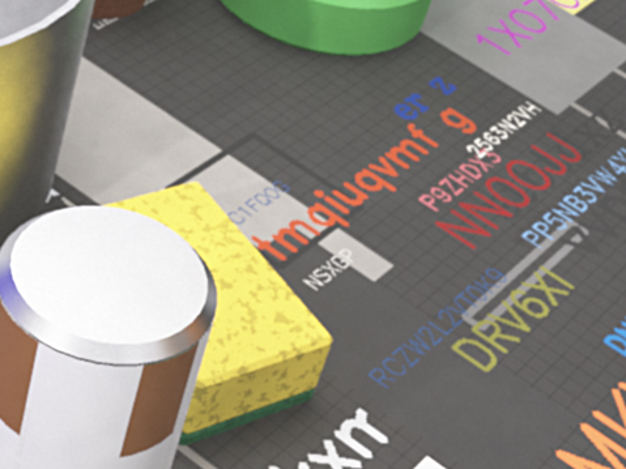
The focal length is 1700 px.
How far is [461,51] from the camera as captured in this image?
859 millimetres

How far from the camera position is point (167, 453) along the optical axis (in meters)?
0.52

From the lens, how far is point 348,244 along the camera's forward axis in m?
0.72

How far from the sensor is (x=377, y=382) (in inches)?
26.20

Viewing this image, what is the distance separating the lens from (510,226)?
29.96 inches

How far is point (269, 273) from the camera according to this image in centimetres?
64.6

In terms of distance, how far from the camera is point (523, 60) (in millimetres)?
867

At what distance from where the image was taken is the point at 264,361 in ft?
2.00

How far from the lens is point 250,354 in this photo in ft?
2.00

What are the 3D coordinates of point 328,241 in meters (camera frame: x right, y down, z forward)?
(0.007, 0.003, 0.722)
